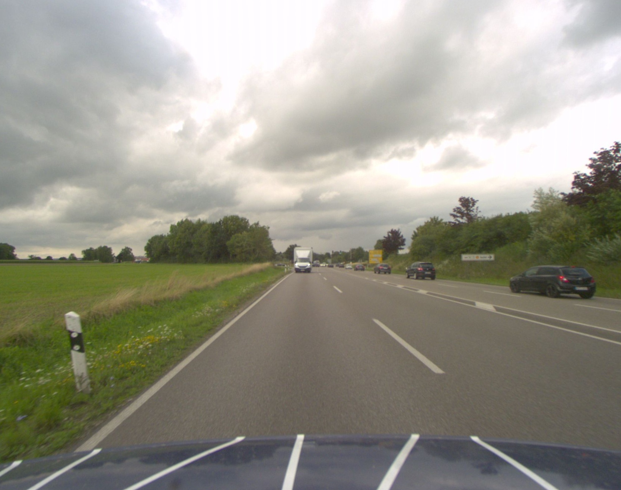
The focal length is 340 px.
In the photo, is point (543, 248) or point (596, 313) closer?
point (596, 313)

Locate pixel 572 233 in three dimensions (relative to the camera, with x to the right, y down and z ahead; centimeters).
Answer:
(1844, -75, 2463)

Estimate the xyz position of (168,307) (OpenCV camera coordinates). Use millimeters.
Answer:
(-5289, 2325, 12267)

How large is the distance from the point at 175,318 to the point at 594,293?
53.3 feet

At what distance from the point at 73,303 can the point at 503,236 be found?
1485 inches

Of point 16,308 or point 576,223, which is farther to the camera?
point 576,223

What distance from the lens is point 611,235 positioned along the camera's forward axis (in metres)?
23.7

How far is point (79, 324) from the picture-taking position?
7.66 m

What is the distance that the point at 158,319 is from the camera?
1042cm

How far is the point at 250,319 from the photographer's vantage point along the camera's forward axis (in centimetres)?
962

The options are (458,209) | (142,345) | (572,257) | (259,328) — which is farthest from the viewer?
(458,209)

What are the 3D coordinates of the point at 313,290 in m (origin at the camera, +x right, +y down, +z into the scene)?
(0.11, 2.54, 18.61)

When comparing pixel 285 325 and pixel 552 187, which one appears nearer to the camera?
pixel 285 325

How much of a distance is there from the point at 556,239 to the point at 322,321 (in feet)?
79.9

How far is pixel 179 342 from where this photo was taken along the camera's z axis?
22.0ft

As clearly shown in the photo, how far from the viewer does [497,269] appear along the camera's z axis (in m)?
29.9

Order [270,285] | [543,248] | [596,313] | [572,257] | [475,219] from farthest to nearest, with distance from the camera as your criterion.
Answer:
1. [475,219]
2. [543,248]
3. [572,257]
4. [270,285]
5. [596,313]

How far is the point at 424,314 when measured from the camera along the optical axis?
10.4 metres

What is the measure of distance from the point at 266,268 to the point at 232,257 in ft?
103

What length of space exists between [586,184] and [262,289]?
24.4 metres

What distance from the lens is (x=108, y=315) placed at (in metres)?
9.02

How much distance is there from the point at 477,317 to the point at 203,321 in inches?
304

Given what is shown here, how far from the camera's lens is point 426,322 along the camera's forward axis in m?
8.87
